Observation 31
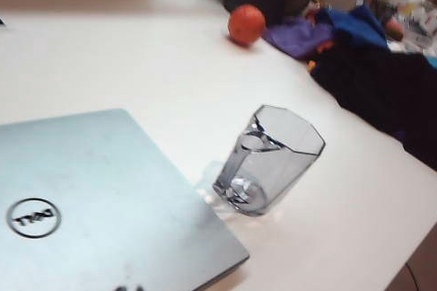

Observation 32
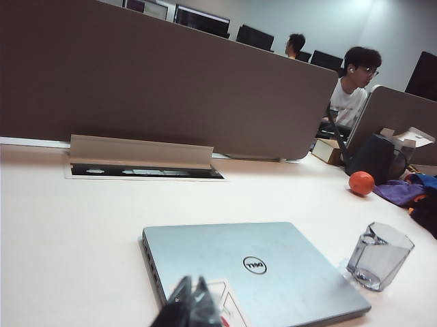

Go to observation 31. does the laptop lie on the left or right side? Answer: Left
